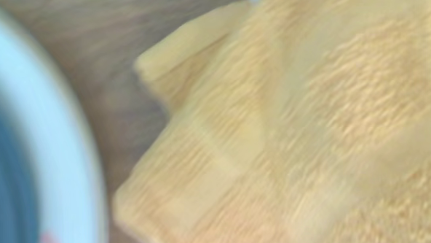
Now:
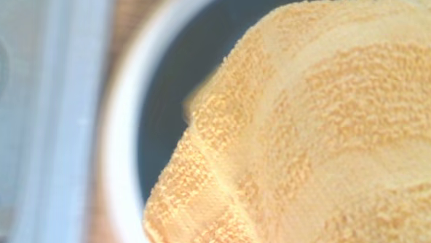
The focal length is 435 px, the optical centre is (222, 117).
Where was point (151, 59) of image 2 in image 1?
out of view
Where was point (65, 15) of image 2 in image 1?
out of view
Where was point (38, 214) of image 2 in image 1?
out of view
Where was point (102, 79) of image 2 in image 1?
out of view
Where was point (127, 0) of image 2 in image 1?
out of view
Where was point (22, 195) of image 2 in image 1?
out of view
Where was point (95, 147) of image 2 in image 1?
out of view
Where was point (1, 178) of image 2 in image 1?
out of view
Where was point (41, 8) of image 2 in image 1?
out of view
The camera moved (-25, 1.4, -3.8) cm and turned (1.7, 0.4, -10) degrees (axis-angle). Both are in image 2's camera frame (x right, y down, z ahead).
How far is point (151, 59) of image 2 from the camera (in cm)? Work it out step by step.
Match in image 1: out of view, so can't triangulate
Estimated depth ≈ 27.1 cm
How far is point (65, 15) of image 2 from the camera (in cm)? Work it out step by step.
Match in image 1: out of view, so can't triangulate
Estimated depth ≈ 28.1 cm
